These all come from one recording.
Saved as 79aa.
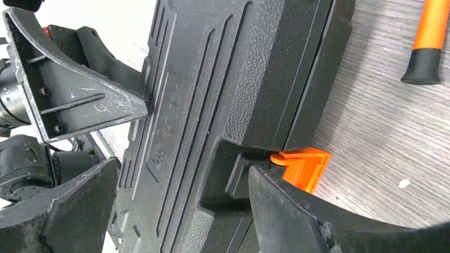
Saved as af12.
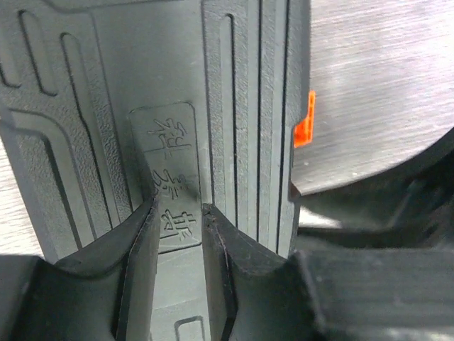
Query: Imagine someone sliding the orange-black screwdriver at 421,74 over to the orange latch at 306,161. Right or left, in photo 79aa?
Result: left
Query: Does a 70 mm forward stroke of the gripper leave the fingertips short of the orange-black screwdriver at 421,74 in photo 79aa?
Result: no
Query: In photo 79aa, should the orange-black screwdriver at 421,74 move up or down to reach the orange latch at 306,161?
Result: down
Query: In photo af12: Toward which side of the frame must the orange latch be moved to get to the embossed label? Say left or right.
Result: left
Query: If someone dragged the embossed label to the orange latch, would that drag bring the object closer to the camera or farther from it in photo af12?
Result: farther
